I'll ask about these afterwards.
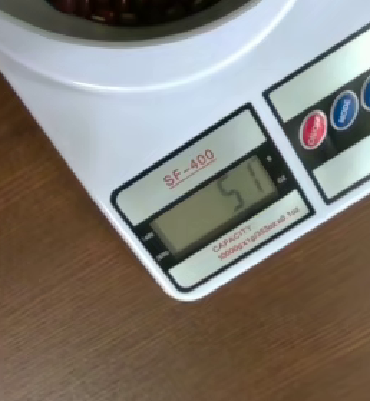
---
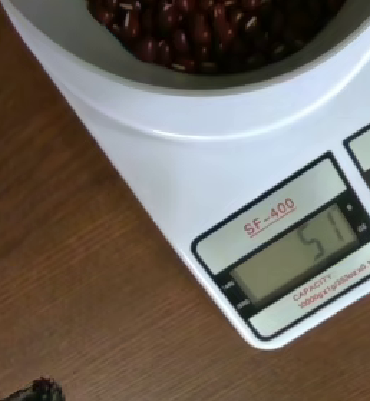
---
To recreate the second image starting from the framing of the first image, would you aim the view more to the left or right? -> left
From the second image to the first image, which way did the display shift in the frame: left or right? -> left
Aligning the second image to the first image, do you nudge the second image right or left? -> left
